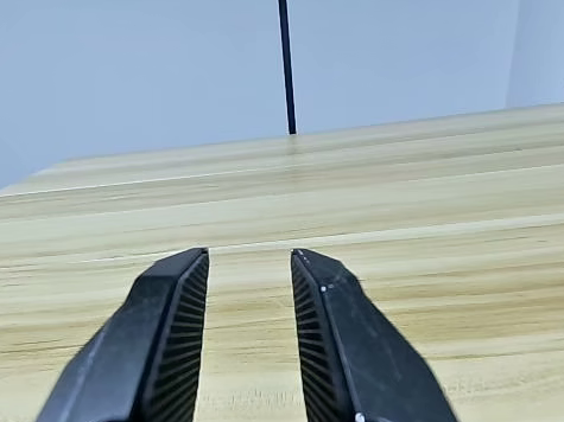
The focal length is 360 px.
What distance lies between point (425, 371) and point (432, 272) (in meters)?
0.18

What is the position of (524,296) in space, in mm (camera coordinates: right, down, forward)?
(129, 47, 198)

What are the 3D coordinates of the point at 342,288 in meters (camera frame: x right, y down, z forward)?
(0.012, 0.015, 0.071)

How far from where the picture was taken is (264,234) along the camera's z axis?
0.30 m

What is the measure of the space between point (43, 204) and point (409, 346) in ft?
1.68

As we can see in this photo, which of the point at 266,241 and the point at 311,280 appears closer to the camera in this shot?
the point at 311,280

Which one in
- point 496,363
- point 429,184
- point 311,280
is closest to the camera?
point 311,280

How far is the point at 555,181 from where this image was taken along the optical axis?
354 millimetres

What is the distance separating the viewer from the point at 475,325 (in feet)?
0.59

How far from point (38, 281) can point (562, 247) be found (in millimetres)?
362

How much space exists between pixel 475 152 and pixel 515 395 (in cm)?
43.6

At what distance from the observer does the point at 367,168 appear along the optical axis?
1.569 feet

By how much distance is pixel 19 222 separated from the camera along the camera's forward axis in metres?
0.38

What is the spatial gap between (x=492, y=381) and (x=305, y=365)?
0.12 m

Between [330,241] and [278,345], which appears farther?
[330,241]

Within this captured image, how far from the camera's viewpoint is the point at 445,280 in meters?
0.22

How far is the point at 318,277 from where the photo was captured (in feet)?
0.24

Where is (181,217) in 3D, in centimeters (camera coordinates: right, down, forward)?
(-10.2, 0.7, 35.7)

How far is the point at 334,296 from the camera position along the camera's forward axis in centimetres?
6.8

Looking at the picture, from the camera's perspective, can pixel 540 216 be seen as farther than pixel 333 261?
Yes

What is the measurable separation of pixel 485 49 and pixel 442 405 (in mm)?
1077

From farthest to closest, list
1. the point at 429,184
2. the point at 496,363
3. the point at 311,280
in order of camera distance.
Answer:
the point at 429,184
the point at 496,363
the point at 311,280

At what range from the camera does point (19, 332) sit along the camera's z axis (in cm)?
20.1
